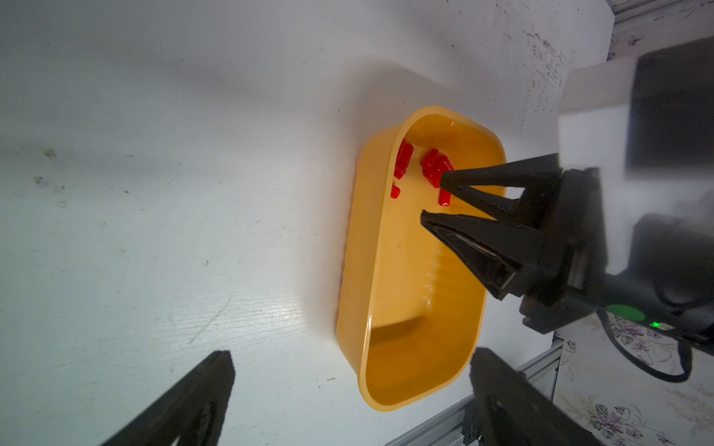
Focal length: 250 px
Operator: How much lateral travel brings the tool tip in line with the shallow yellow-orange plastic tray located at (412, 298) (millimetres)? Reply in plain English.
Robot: Roughly 73 mm right for the shallow yellow-orange plastic tray.
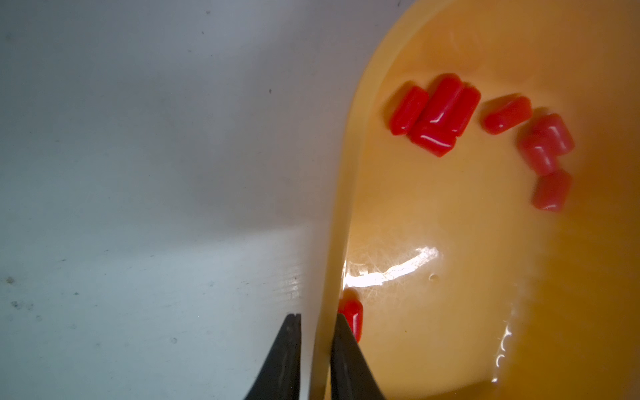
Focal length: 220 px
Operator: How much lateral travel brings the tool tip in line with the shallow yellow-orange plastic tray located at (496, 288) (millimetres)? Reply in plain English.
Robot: Roughly 121 mm right for the shallow yellow-orange plastic tray.
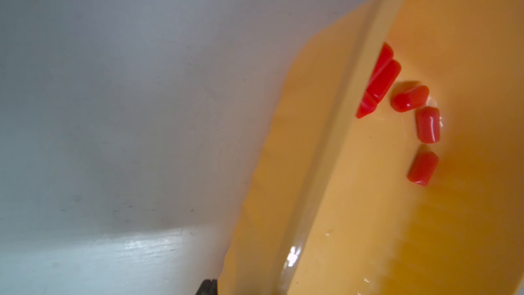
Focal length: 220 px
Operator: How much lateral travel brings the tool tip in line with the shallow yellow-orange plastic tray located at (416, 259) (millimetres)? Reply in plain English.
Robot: Roughly 130 mm right for the shallow yellow-orange plastic tray.
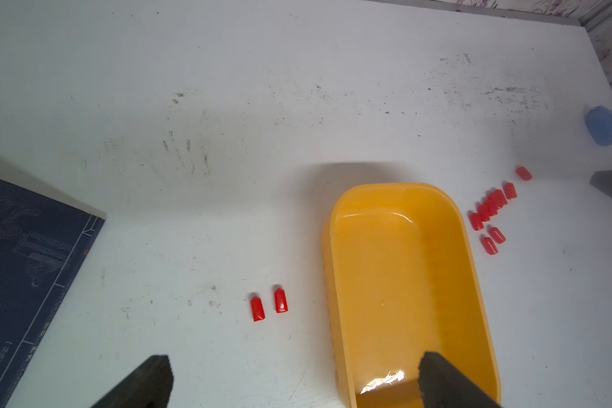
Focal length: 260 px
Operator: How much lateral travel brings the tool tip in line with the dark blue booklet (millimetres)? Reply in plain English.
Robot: Roughly 264 mm left for the dark blue booklet.
